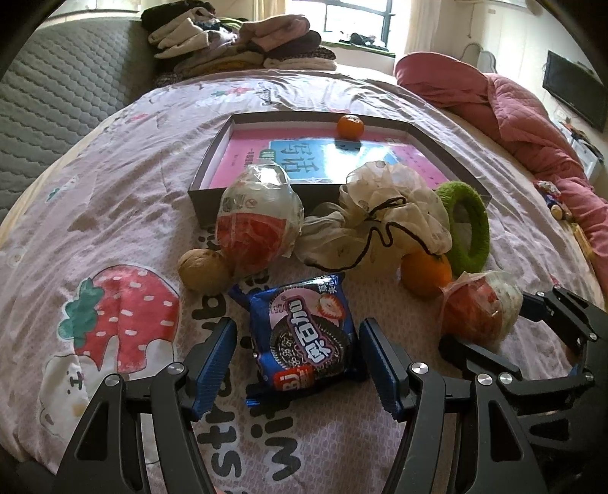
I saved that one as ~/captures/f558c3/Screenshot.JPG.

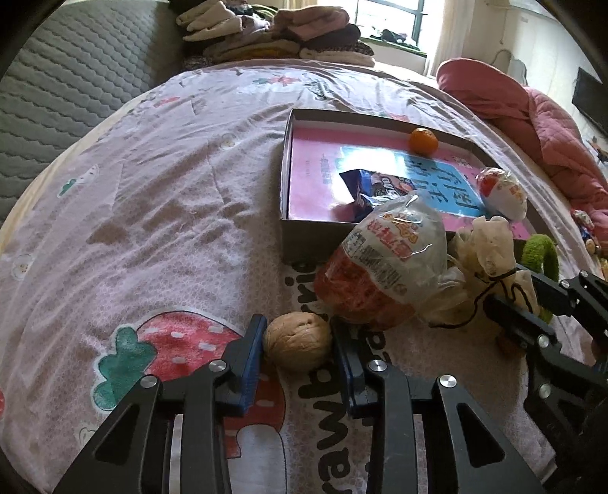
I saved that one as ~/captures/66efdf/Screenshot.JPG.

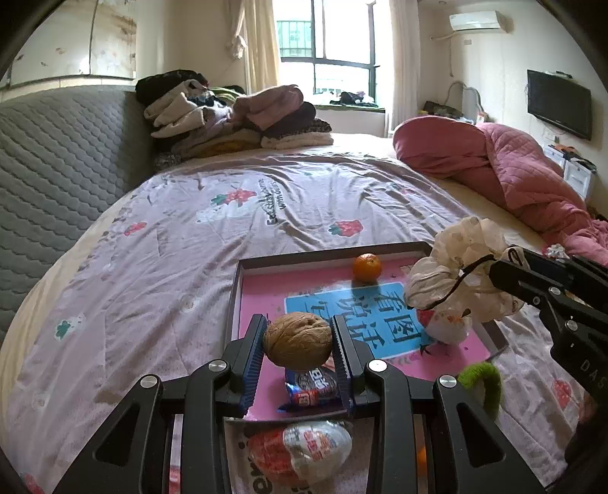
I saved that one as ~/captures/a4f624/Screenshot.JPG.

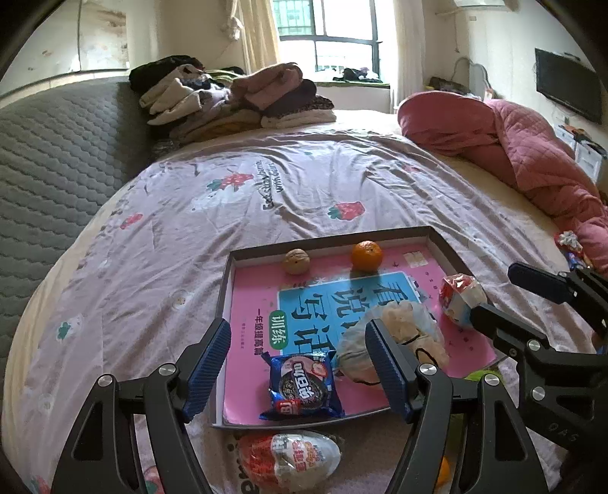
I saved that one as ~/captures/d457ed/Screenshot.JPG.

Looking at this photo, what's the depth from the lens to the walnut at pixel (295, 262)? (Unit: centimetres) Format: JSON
{"result_cm": 29}

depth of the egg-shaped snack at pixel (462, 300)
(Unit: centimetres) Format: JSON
{"result_cm": 19}

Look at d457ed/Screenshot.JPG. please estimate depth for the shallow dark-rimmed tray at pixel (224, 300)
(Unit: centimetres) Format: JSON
{"result_cm": 26}

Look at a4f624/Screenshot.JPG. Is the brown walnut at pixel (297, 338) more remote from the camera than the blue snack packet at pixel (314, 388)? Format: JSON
{"result": false}

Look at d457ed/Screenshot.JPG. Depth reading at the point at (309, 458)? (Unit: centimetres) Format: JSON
{"result_cm": 11}

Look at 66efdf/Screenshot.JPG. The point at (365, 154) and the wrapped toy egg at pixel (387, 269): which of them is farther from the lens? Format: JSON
{"result": "point at (365, 154)"}

